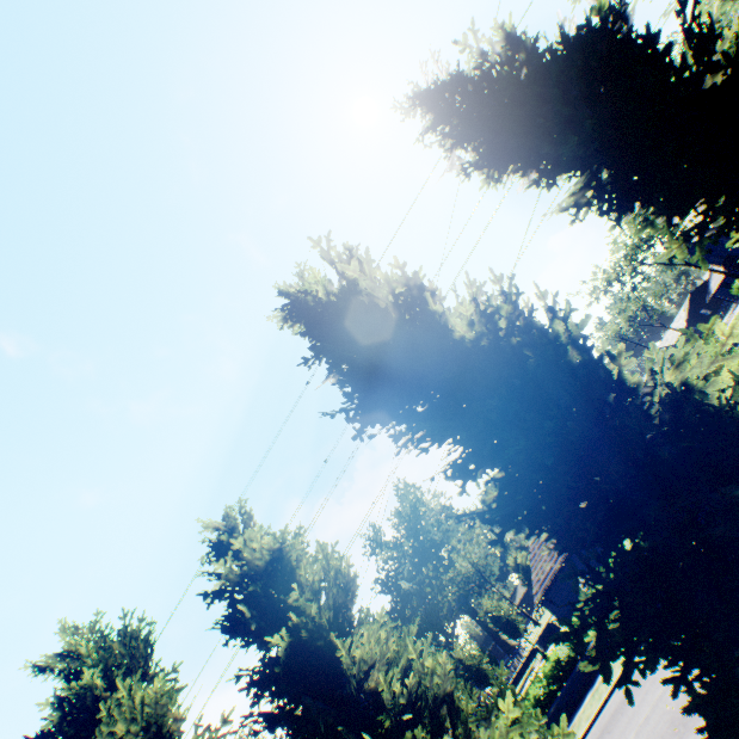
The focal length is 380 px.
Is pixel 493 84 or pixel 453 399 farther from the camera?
pixel 493 84

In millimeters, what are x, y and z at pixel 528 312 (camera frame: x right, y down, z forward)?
(2921, -1049, 7017)

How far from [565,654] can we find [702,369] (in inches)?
823

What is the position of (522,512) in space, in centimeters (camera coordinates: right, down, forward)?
(252, 237, 626)

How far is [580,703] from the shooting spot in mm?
17537

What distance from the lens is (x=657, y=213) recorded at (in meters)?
6.23

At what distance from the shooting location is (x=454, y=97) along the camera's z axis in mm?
8796

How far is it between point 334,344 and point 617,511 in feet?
17.7

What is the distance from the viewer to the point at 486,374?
5.88 m

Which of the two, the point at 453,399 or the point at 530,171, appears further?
the point at 530,171

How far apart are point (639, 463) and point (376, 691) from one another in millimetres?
5718

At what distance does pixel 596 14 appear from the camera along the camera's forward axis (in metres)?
6.07

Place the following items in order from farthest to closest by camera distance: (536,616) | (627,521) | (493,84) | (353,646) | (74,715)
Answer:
(536,616) → (74,715) → (493,84) → (353,646) → (627,521)

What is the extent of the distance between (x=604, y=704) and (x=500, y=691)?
46.8 ft

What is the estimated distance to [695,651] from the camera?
15.6 feet

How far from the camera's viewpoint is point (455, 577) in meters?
67.3

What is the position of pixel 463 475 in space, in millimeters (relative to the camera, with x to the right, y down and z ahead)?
(1727, 1945, 6950)

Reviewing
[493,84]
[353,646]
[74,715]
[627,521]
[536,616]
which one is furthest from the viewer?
[536,616]

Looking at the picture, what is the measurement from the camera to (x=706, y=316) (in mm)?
74280

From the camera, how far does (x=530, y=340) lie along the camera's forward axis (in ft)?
17.2

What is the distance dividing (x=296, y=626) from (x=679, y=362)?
7.16 meters

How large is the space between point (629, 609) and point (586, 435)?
195 centimetres

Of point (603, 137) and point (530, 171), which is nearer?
point (603, 137)
